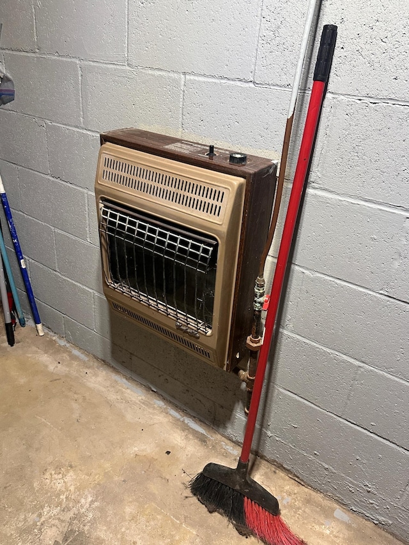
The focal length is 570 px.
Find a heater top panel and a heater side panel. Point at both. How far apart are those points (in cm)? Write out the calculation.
Heater top panel: pixel (188, 151), depth ≈ 143.3 cm
Heater side panel: pixel (249, 258), depth ≈ 143.1 cm
Offset across the image ≈ 31.0 cm
Depth offset = 143.3 - 143.1 = 0.2 cm
Straight-line distance = sqrt(offset across the image^2 + depth offset^2) = sqrt(31.0^2 + 0.2^2) = 31.0 cm
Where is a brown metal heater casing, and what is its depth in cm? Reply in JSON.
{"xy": [183, 233], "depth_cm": 140.4}
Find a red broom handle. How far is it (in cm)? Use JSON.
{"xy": [291, 223], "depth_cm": 132.3}
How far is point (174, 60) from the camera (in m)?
1.482
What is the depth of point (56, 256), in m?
2.087
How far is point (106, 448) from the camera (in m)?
1.773
